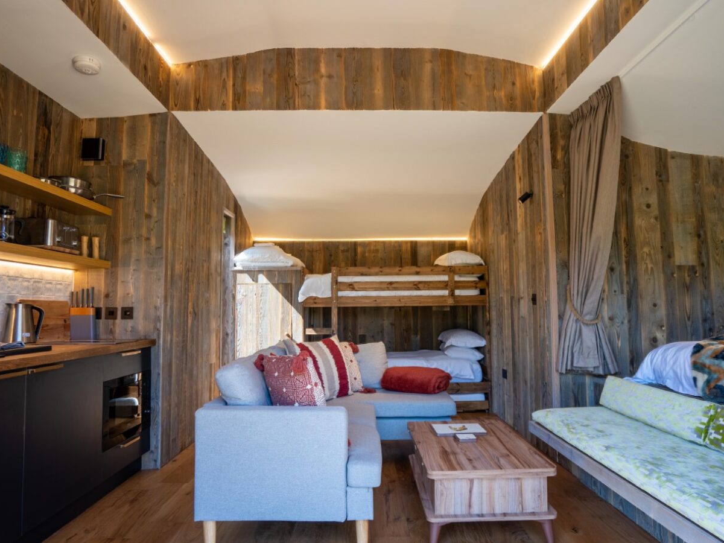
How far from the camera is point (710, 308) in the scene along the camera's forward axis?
3.12 meters

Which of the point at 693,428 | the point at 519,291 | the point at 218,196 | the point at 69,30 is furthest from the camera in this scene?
the point at 218,196

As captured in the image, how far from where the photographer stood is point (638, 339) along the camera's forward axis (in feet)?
9.89

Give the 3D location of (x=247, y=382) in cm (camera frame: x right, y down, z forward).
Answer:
(-53, 51, 213)

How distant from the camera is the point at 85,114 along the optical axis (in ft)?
10.6

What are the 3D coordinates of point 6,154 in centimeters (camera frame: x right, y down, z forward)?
(-181, -60, 239)

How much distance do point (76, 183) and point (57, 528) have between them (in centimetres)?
190

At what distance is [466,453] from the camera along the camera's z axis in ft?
7.13

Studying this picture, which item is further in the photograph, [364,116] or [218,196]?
[218,196]

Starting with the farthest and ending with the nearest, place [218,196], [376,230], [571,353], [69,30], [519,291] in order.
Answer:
1. [376,230]
2. [218,196]
3. [519,291]
4. [571,353]
5. [69,30]

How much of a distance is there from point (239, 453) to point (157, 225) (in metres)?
1.86

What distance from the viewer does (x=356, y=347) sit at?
12.3 ft

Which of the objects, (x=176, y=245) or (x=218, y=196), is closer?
(x=176, y=245)

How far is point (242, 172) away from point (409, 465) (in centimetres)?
300

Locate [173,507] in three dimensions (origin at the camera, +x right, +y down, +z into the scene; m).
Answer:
(-0.99, 1.24, 2.45)

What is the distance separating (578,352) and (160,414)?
2.74 m

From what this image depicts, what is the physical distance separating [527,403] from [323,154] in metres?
2.65

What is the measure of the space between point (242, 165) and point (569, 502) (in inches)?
143

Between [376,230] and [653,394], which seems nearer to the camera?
[653,394]

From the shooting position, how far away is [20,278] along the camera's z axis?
8.93 feet

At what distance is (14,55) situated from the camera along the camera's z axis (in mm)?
2514

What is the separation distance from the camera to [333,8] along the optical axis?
2826 millimetres

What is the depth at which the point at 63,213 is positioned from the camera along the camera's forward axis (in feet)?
10.1
